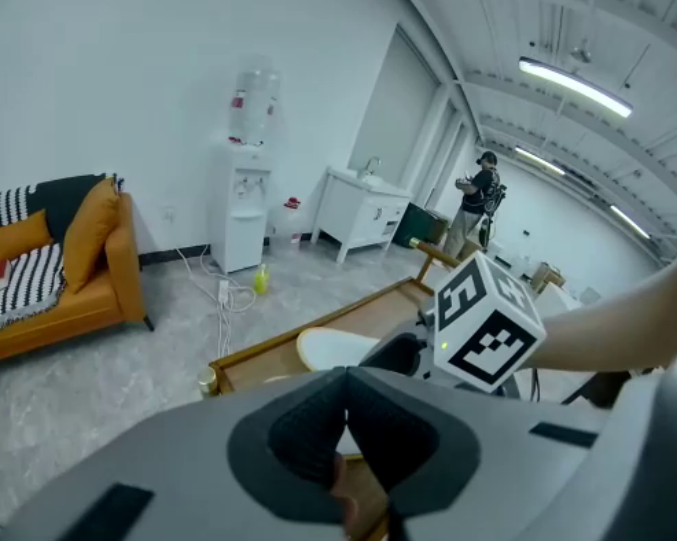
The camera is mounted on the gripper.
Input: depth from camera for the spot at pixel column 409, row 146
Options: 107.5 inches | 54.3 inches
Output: 107.5 inches
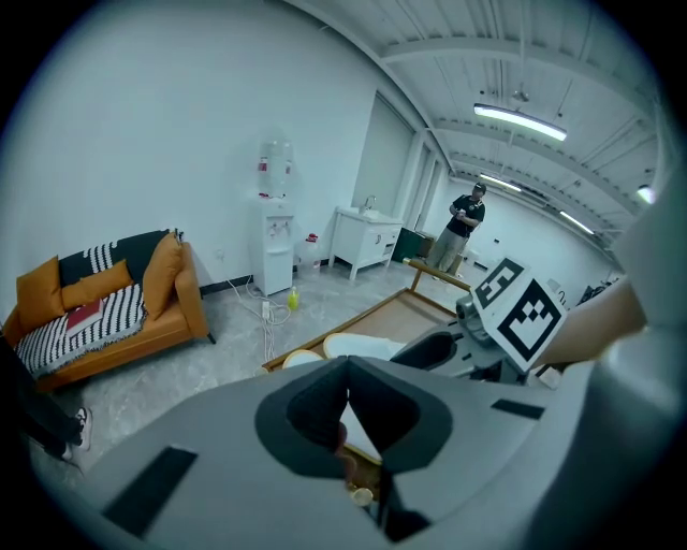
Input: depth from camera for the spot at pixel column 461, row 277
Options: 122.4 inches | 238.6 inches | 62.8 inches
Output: 122.4 inches
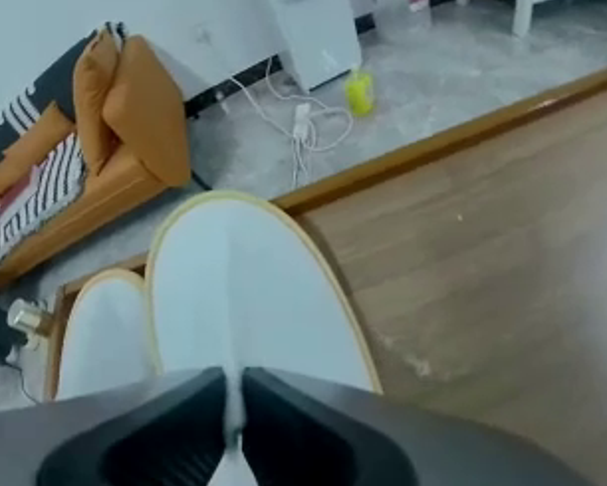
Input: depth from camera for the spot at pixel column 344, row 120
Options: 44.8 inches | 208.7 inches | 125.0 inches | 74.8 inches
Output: 44.8 inches
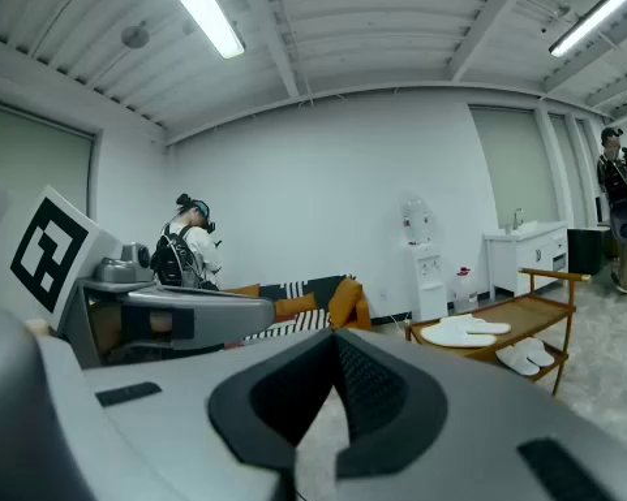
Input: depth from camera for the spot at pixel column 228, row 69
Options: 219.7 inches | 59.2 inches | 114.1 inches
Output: 59.2 inches
